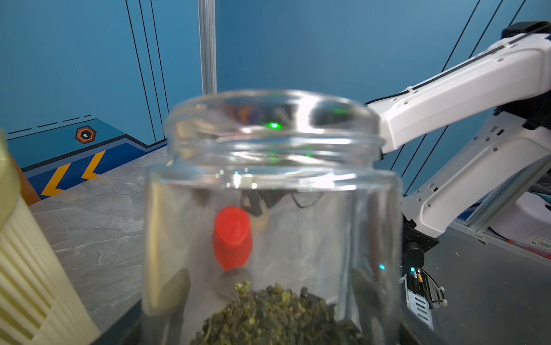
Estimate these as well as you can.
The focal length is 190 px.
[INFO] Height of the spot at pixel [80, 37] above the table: 31.4 cm.
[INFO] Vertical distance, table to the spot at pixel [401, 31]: 41.9 cm.
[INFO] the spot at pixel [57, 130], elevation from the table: 13.4 cm.
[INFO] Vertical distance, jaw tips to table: 28.5 cm.
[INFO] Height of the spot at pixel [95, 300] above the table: 0.0 cm.
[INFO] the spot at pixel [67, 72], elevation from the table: 24.9 cm.
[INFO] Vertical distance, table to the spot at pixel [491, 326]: 0.0 cm.
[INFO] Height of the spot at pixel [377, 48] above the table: 37.8 cm.
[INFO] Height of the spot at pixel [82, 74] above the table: 24.3 cm.
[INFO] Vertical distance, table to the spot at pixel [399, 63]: 35.4 cm.
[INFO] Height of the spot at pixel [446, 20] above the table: 44.7 cm.
